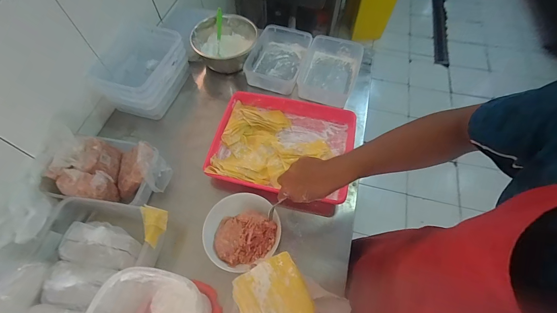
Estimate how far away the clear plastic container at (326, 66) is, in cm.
84.9
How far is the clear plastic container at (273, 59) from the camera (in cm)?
87.6
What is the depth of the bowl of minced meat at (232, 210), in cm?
61.2
